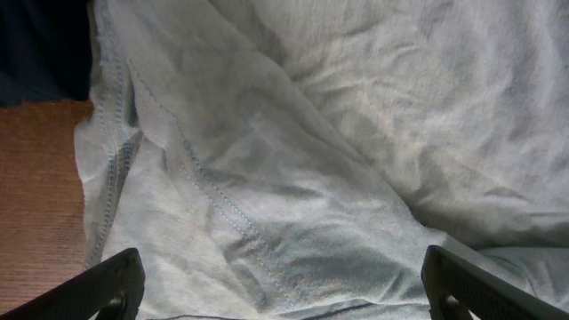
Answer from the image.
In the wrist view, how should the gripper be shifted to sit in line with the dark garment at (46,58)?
Left: 84 mm / up: 60 mm
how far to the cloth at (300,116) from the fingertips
58 mm
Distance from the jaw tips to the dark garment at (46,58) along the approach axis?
36 mm
